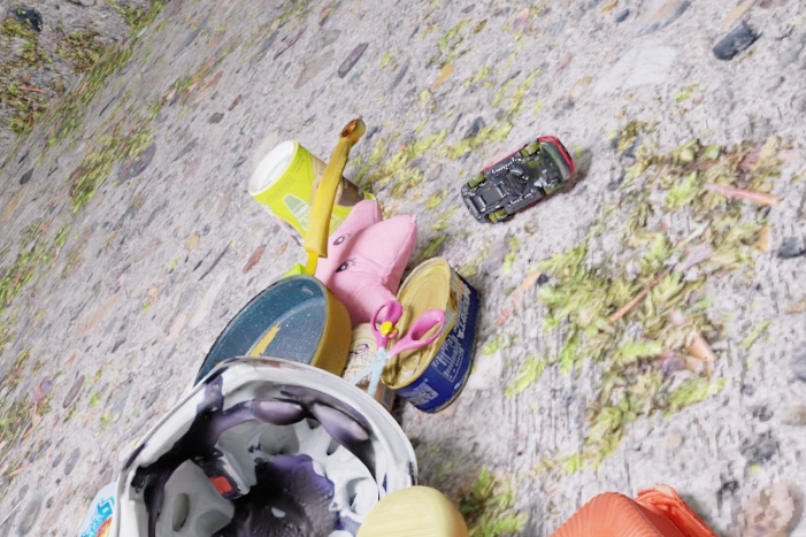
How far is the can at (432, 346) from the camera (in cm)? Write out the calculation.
Edges: (447, 262), (417, 409)
True size ≈ 13.6 cm
Size in the image = sqrt((447 - 417)^2 + (409 - 262)^2) = 150 px
Focal length ≈ 1060 px
Distance = focal length * true size / size in the image = 1060 * 13.6 / 150 = 96.1 cm
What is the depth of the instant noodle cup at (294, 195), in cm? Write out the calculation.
Edges: (266, 153), (338, 226)
True size ≈ 12.0 cm
Size in the image = sqrt((338 - 266)^2 + (226 - 153)^2) = 103 px
Distance = focal length * true size / size in the image = 1060 * 12.0 / 103 = 123.5 cm
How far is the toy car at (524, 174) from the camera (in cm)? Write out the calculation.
Edges: (469, 212), (568, 152)
True size ≈ 10.9 cm
Size in the image = sqrt((568 - 469)^2 + (212 - 152)^2) = 116 px
Distance = focal length * true size / size in the image = 1060 * 10.9 / 116 = 99.6 cm
